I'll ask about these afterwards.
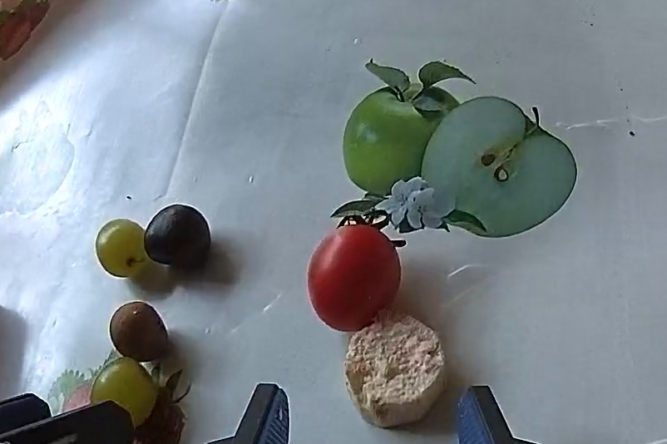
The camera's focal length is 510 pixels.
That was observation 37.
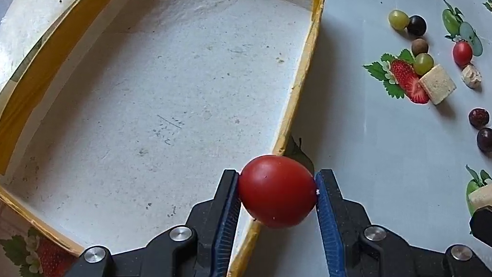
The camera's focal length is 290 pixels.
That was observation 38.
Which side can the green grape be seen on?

right

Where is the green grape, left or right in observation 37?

left

